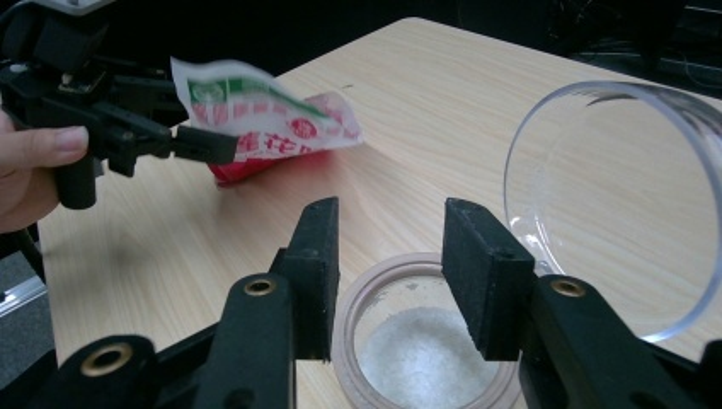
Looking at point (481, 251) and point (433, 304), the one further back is point (433, 304).
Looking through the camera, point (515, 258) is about 7.4 cm away.
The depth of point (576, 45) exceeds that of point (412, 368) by 141.2 cm.
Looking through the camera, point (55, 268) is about 33.4 cm away.
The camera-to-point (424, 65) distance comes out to 49.3 cm.
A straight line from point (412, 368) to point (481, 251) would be 9.2 cm long.
